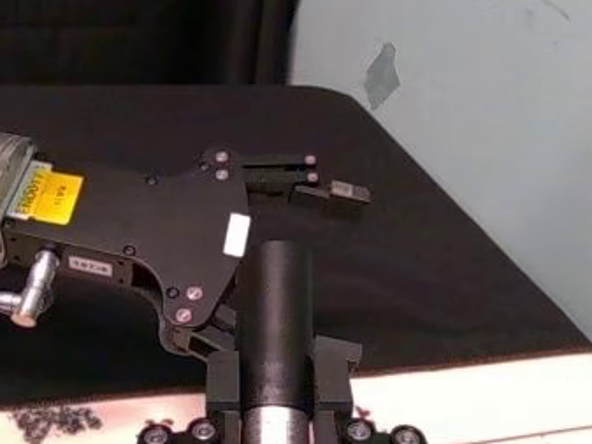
the spot at pixel column 206, row 65 vs the spot at pixel column 536, row 258 nearer: the spot at pixel column 536, row 258
the spot at pixel column 476, row 90 vs the spot at pixel column 385, row 46 nearer: the spot at pixel column 476, row 90
the spot at pixel column 571, row 225 vs the spot at pixel column 410, row 109 nearer: the spot at pixel column 571, row 225
